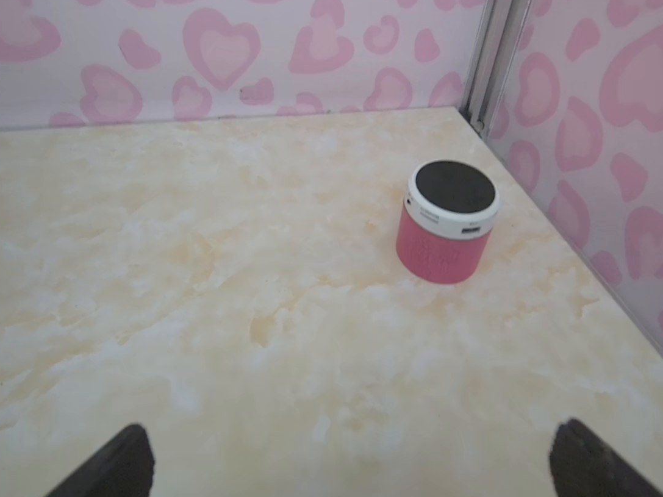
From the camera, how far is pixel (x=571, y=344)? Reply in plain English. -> Pixel (x=571, y=344) has a depth from the camera of 25.5 cm.
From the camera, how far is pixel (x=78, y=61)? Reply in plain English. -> Pixel (x=78, y=61) has a depth from the camera of 38.8 cm.
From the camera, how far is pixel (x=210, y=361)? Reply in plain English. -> Pixel (x=210, y=361) has a depth from the camera of 23.9 cm.
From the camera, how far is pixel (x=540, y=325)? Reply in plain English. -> Pixel (x=540, y=325) has a depth from the camera of 26.3 cm.
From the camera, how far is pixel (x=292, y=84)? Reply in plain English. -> Pixel (x=292, y=84) has a depth from the camera of 44.3 cm.
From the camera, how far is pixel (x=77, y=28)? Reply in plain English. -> Pixel (x=77, y=28) has a depth from the camera of 37.1 cm.
